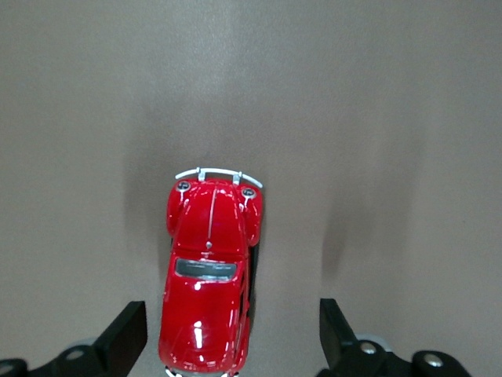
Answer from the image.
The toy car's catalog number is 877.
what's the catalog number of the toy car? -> 877
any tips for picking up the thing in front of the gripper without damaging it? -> Grip gently by the sides
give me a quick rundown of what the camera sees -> A shiny red toy car with a silver bumper sits on a plain grey-beige surface. Two black gripper fingers come in from the bottom corners, with the car between them and closer to the left one. Nothing else is on the surface in view.
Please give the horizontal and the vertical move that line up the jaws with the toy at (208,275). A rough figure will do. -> 0 in left, 1 in up
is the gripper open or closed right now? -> The gripper is open.
